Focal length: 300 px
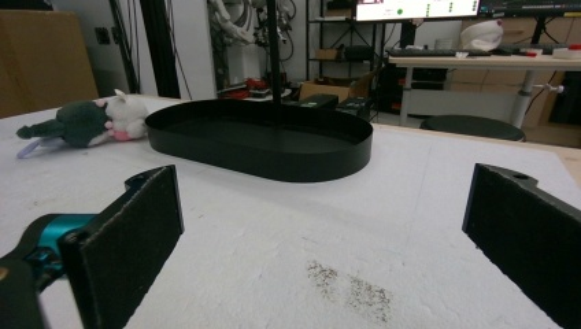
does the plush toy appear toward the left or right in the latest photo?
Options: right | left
left

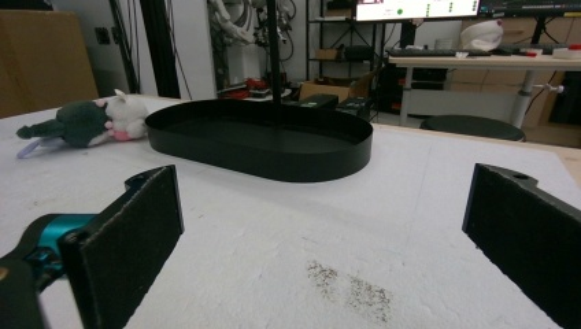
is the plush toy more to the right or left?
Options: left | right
left

